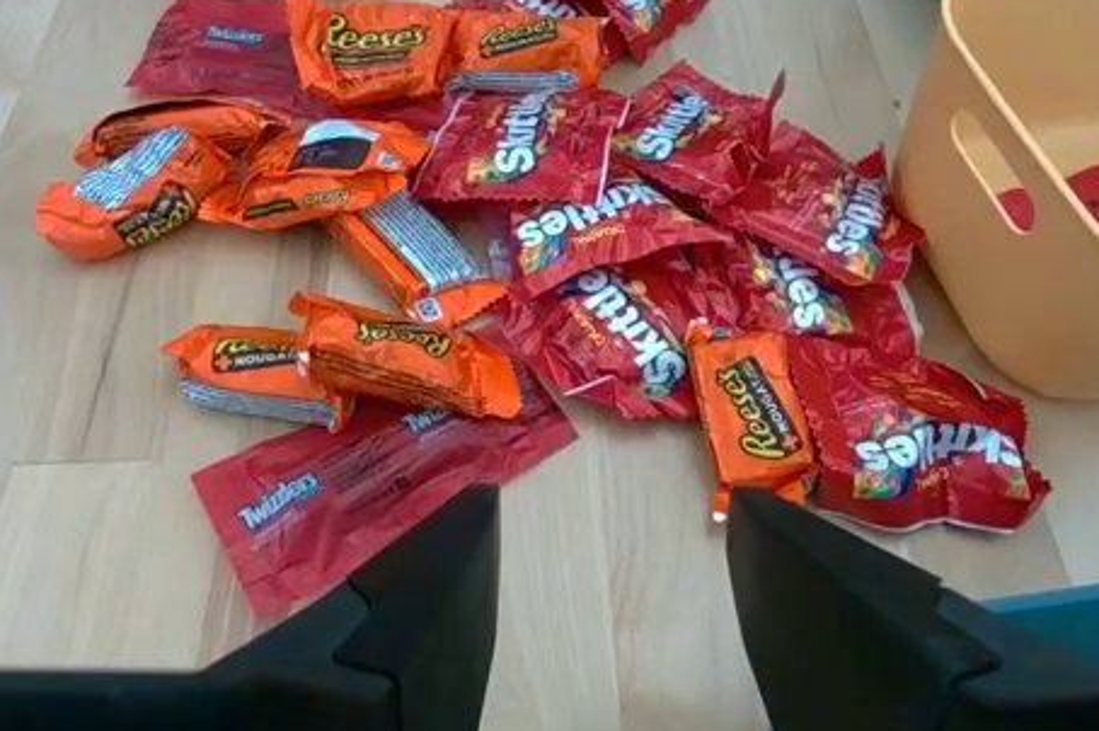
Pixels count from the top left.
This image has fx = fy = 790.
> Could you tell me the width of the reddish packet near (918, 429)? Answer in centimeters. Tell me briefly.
The reddish packet near (918, 429) has a width of 6.9 cm.
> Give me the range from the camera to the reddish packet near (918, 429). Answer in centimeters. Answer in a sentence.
From the viewpoint of this photo, the reddish packet near (918, 429) is 24.1 cm away.
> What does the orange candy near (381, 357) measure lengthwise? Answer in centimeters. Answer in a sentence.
End to end, the orange candy near (381, 357) spans about 7.0 cm.
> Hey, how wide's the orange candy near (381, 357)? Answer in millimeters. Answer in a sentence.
A grasp on the orange candy near (381, 357) requires a jaw opening of about 25 mm.
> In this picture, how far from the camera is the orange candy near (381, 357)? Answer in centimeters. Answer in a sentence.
From the lens, the orange candy near (381, 357) is about 23.9 cm away.
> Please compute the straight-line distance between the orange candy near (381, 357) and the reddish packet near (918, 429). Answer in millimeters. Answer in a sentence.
The Euclidean distance from the orange candy near (381, 357) to the reddish packet near (918, 429) measures 166 mm.
